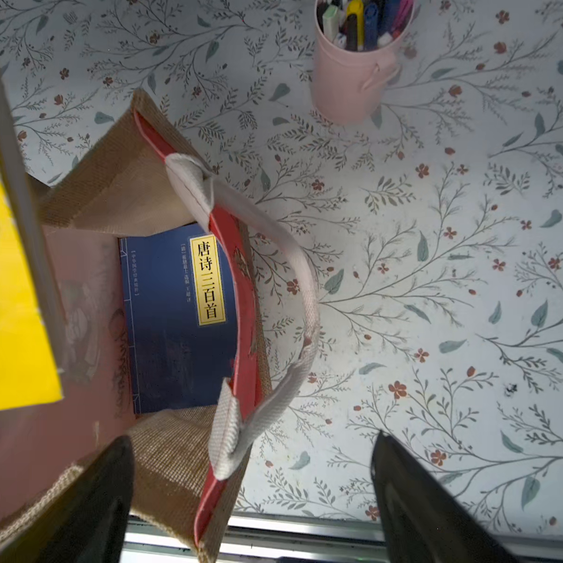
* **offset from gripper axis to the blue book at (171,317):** Left by 102 millimeters, down by 111 millimeters
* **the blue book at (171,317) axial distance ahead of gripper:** 238 millimeters
